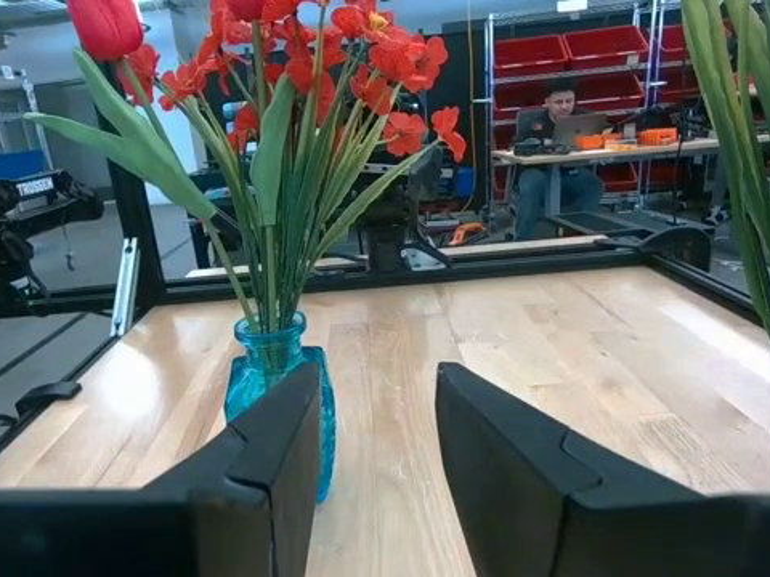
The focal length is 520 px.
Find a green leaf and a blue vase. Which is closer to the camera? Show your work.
Green leaf: at (267, 165), depth ≈ 28.9 cm
Blue vase: at (276, 353), depth ≈ 31.9 cm
Depths: 28.9 < 31.9
Closer: green leaf
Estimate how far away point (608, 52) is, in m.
3.627
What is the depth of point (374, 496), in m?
0.351
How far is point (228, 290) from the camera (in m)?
0.775
